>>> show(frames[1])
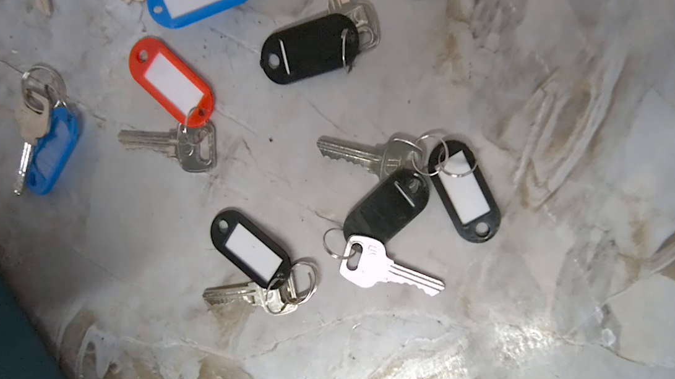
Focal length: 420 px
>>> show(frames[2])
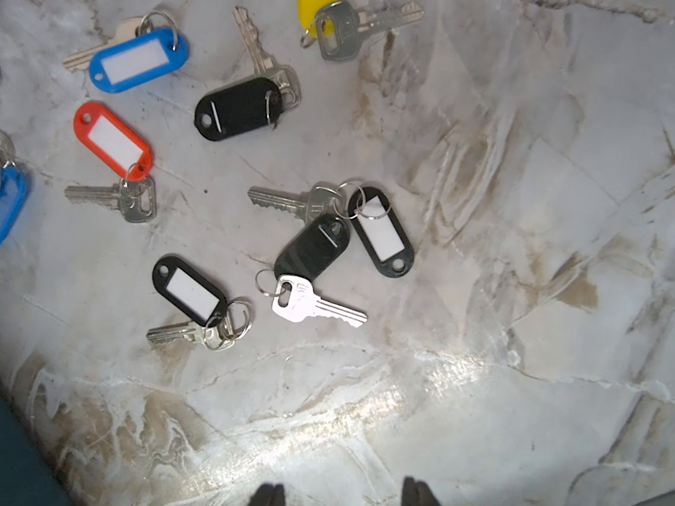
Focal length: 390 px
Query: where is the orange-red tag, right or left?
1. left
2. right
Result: 1. left
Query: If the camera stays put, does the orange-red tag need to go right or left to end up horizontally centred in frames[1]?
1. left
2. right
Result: 2. right
